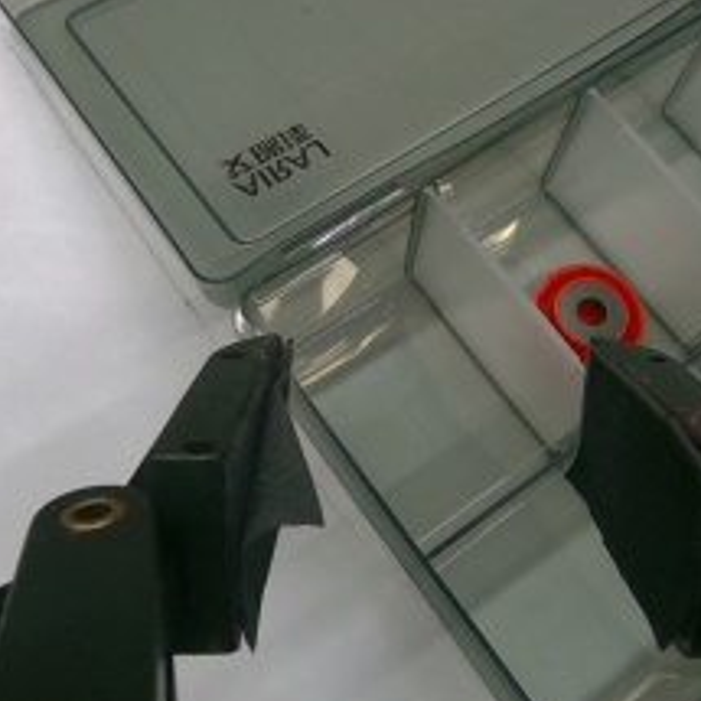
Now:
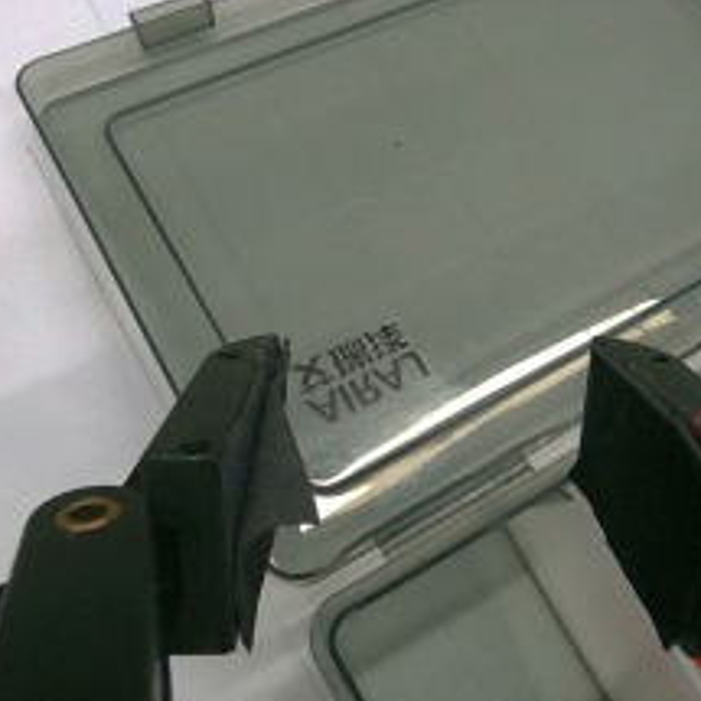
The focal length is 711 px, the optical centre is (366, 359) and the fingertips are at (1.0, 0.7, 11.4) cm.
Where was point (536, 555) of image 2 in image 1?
[444, 300]
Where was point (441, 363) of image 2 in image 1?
[340, 146]
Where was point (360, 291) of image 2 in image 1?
[275, 110]
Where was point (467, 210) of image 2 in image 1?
[365, 44]
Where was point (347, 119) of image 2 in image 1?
out of view
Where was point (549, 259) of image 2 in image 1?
[433, 68]
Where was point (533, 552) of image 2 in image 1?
[440, 297]
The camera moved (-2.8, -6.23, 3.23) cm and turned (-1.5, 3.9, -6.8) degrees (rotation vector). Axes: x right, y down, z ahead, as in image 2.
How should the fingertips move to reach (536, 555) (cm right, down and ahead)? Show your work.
Match in image 1: (444, 300)
Lens distortion: small
With the camera's turn undone = (444, 300) rotated by (1.5, -3.9, 6.8) degrees = (403, 288)
Shift in y = 288 - 555 = -267 px
Pixels from centre = 288 - 359 = -71 px
Depth = (focal length × move down - pixels from centre × move ahead) / shift = (711 × (-6.23) - (-71) × 3.23) / (-267) = (-4429.53 - (-229.33)) / (-267) = -4200.2 / (-267) = 15.7 cm
Right of the camera = (x - centre x) × depth / focal length = (536 - 366) × 15.7 / 711 = 3.8 cm
Down from the camera = (y - centre y) × depth / focal length = (555 - 359) × 15.7 / 711 = 4.3 cm
Offset = (right, down, depth) - fingertips = (3.8, 4.3, 15.7) - (1.0, 0.7, 11.4) = (2.8, 3.6, 4.3) cm
Is that point where the fingertips would close? no
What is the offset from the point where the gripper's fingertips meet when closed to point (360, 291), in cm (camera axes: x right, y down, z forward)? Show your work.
Match in image 1: (275, 110)
Lens distortion: small
With the camera's turn undone = (275, 110) rotated by (1.5, -3.9, 6.8) degrees = (256, 74)
Shift in y = 74 - 291 = -217 px
Pixels from centre = 74 - 359 = -285 px
Depth = (focal length × move down - pixels from centre × move ahead) / shift = (711 × (-6.23) - (-285) × 3.23) / (-217) = (-4429.53 - (-920.55)) / (-217) = -3508.98 / (-217) = 16.2 cm
Right of the camera = (x - centre x) × depth / focal length = (360 - 366) × 16.2 / 711 = -0.1 cm
Down from the camera = (y - centre y) × depth / focal length = (291 - 359) × 16.2 / 711 = -1.5 cm
Offset = (right, down, depth) - fingertips = (-0.1, -1.5, 16.2) - (1.0, 0.7, 11.4) = (-1.1, -2.2, 4.8) cm
Is that point where the fingertips would close? no
